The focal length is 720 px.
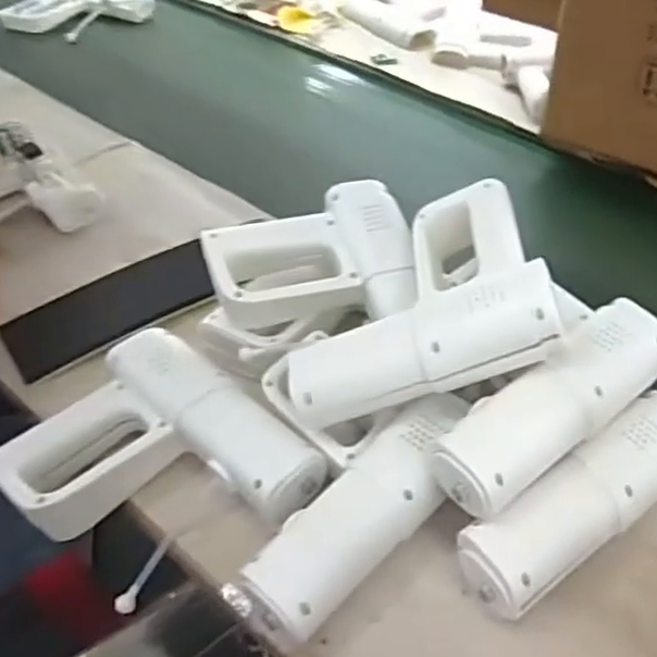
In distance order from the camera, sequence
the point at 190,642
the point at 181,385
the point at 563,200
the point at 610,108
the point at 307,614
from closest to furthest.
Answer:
the point at 307,614 → the point at 181,385 → the point at 610,108 → the point at 563,200 → the point at 190,642

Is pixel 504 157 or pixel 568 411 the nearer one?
pixel 568 411

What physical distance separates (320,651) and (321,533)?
7.9 centimetres

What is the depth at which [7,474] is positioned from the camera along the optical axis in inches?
22.29

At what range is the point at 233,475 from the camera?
55.2 cm

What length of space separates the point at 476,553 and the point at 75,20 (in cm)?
130.5

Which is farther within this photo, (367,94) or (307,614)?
(367,94)

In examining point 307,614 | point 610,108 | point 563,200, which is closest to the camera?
point 307,614

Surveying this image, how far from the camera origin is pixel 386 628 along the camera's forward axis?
1.637 feet

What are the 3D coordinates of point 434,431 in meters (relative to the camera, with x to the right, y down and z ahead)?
(0.081, 0.078, 0.536)

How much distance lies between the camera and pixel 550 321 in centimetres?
49.4

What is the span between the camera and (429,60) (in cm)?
120.8

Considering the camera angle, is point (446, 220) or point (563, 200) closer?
point (446, 220)

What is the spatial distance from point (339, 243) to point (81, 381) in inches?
11.41

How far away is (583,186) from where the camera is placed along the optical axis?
937mm

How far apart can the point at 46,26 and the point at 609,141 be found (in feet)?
3.503

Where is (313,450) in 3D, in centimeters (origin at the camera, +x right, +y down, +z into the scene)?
(-1.0, 9.5, 56.2)

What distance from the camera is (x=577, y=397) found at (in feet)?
1.632

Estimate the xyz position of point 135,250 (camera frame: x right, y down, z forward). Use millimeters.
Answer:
(-223, -91, 870)

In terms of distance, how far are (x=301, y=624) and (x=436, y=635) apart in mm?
98

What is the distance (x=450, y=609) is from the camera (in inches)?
19.94

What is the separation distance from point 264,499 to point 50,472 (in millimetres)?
171

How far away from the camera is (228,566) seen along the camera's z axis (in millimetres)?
542
